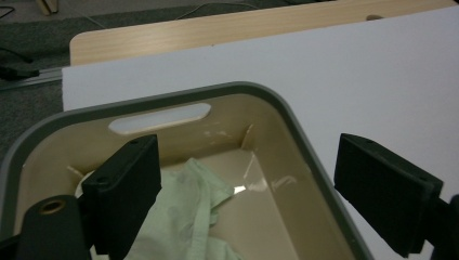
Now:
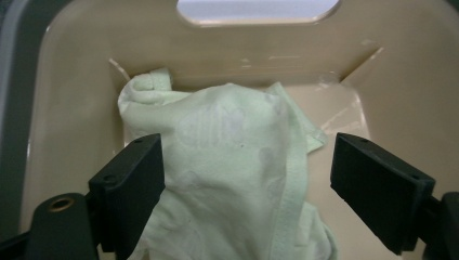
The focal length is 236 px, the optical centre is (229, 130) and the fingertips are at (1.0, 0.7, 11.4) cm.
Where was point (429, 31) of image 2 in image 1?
[266, 114]
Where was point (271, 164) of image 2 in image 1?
[177, 216]
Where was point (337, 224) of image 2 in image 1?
[250, 253]
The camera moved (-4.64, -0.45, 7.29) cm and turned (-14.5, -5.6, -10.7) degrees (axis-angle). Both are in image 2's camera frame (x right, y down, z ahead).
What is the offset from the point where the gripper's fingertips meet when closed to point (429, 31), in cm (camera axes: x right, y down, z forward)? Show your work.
Match in image 1: (266, 114)
Lens distortion: small
Without the rotation = (266, 114) rotated by (14.5, 5.6, 10.7) degrees = (301, 61)
Shift in x = 301 − 429 = -128 px
Pixels from centre = 301 − 229 = 72 px
Depth = (focal length × move right − pixels from centre × move ahead) ÷ shift = (236 × (-4.64) − 72 × 7.29) ÷ (-128) = (-1095.04 − 524.88) ÷ (-128) = -1619.92 ÷ (-128) = 12.7 cm
Right of the camera = (x − centre x) × depth ÷ focal length = (429 − 229) × 12.7 ÷ 236 = 10.8 cm
Down from the camera = (y − centre y) × depth ÷ focal length = (31 − 130) × 12.7 ÷ 236 = -5.3 cm
Offset = (right, down, depth) − fingertips = (10.8, -5.3, 12.7) − (1.0, 0.7, 11.4) = (9.8, -6.0, 1.3) cm
Is that point where the fingertips would close? no
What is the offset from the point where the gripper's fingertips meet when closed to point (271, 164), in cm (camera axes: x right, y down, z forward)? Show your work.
Match in image 1: (177, 216)
Lens distortion: small
Without the rotation = (177, 216) rotated by (14.5, 5.6, 10.7) degrees = (194, 144)
Shift in x = 194 − 271 = -77 px
Pixels from centre = 194 − 229 = -35 px
Depth = (focal length × move right − pixels from centre × move ahead) ÷ shift = (236 × (-4.64) − (-35) × 7.29) ÷ (-77) = (-1095.04 − (-255.15)) ÷ (-77) = -839.89 ÷ (-77) = 10.9 cm
Right of the camera = (x − centre x) × depth ÷ focal length = (271 − 229) × 10.9 ÷ 236 = 1.9 cm
Down from the camera = (y − centre y) × depth ÷ focal length = (164 − 130) × 10.9 ÷ 236 = 1.6 cm
Offset = (right, down, depth) − fingertips = (1.9, 1.6, 10.9) − (1.0, 0.7, 11.4) = (0.9, 0.9, -0.5) cm
Is that point where the fingertips would close? yes
